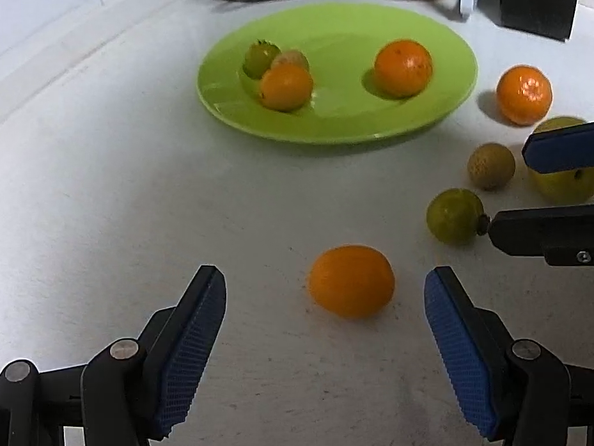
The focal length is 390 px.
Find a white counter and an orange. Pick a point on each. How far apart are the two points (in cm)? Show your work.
White counter: at (74, 218), depth ~ 21.9 cm
Orange: at (352, 280), depth ~ 15.3 cm
Difference across the image ~ 17.6 cm
Depth difference = 21.9 - 15.3 = 6.6 cm
Distance = sqrt(difference across the image**2 + depth difference**2) = sqrt(17.6**2 + 6.6**2) = 18.8 cm
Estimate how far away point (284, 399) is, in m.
0.140
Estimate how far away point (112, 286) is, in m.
0.182
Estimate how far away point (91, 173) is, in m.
0.250
